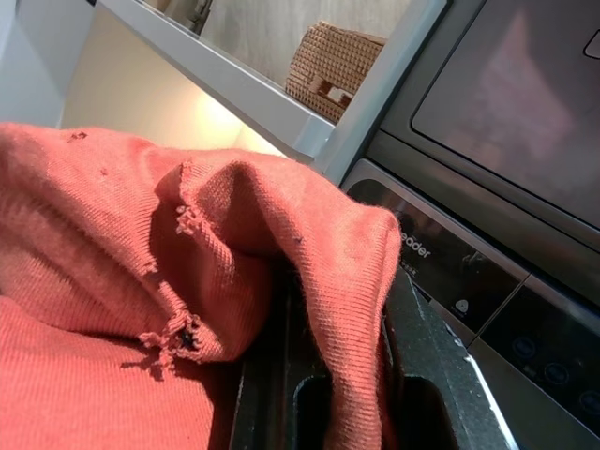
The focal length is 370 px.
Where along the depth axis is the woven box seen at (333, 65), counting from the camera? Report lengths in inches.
about 22.6 inches
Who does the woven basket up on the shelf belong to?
I can't tell from the photo who owns the basket.
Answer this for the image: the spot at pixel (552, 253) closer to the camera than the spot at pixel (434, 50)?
yes
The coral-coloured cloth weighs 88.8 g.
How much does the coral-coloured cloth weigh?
88.8 g
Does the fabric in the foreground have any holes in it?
Yes, it has some frayed holes.
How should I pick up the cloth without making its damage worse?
Gently, gripping an intact area.
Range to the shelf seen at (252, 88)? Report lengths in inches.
about 15.7 inches
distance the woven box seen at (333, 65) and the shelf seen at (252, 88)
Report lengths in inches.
about 9.0 inches
